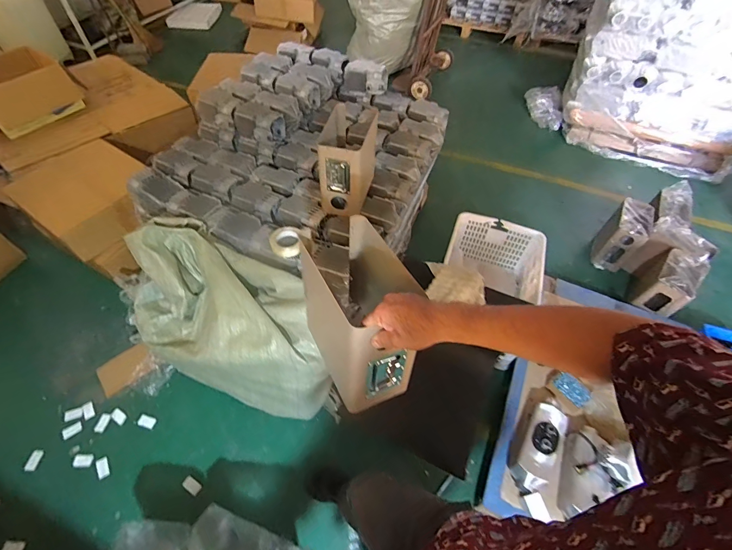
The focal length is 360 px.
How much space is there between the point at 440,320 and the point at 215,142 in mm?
1511

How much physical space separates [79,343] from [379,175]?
1.543 metres

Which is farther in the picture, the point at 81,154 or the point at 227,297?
the point at 81,154

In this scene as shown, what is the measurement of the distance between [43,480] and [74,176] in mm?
1336

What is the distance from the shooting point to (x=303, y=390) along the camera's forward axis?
1.163m

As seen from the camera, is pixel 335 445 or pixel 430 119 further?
pixel 430 119

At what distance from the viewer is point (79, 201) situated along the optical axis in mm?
1707

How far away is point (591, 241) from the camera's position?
2.143m

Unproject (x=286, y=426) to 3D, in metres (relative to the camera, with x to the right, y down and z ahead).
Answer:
(-0.322, 0.619, 1.456)

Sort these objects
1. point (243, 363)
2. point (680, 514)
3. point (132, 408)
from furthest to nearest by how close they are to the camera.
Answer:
point (132, 408)
point (243, 363)
point (680, 514)

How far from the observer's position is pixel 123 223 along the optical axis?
69.83 inches

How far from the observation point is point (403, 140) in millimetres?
1588

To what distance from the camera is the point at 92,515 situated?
1.248 metres

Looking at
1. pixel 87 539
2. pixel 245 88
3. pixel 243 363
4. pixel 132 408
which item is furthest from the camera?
pixel 245 88

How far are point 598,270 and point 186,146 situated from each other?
2270 millimetres

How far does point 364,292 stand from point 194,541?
0.836 meters

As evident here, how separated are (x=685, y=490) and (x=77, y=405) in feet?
6.269

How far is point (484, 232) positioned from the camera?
1.839m

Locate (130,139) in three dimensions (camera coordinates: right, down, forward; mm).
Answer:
(-1471, -841, 2226)

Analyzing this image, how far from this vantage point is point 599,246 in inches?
80.68

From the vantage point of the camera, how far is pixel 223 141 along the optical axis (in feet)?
5.230

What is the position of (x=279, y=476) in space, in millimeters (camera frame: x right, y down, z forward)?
(-330, 768, 1359)

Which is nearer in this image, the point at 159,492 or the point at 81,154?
the point at 159,492
